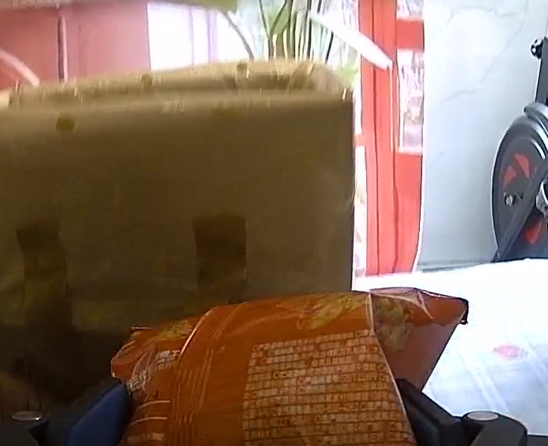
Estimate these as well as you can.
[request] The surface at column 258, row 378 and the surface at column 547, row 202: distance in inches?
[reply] roughly 38.9 inches
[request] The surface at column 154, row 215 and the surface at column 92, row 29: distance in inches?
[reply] roughly 16.5 inches
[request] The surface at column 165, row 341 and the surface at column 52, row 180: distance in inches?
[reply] roughly 8.2 inches
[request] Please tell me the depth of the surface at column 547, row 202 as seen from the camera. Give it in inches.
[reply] 37.8 inches from the camera.
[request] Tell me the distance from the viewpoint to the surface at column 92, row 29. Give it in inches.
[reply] 24.9 inches, roughly.
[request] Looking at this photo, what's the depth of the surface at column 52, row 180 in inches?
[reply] The depth is 12.0 inches.
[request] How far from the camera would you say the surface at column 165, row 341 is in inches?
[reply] Its depth is about 5.2 inches.
